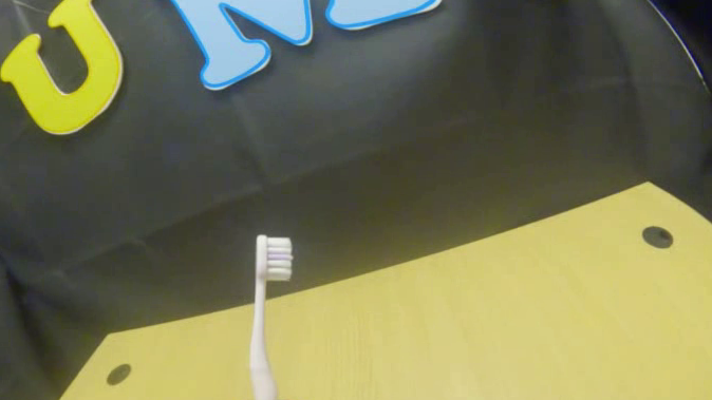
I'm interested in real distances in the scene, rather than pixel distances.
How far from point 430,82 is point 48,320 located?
1042mm

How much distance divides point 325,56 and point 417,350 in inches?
16.05

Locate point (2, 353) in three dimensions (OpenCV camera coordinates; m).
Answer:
(-0.823, 0.377, 0.386)

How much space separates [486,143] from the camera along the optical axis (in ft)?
1.443

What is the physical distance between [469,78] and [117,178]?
1.872 ft

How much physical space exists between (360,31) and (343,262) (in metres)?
0.383

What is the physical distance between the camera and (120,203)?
19.21 inches

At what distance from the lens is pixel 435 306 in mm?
375

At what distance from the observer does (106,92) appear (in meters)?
0.426

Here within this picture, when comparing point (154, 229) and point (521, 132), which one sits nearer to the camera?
point (521, 132)

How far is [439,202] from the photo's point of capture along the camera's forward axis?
0.476m

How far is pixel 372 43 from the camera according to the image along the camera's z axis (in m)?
0.399

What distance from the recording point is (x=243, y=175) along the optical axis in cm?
48.0

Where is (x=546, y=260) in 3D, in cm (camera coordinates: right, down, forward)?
(25.6, 7.1, 39.1)

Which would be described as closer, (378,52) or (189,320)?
(378,52)

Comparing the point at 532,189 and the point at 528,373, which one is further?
the point at 532,189

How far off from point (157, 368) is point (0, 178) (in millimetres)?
617

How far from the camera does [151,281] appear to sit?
1.762ft

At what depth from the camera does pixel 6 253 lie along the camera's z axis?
0.492 metres

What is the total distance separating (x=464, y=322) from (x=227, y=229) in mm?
382

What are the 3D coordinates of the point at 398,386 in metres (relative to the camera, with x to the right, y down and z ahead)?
(0.051, 0.190, 0.271)
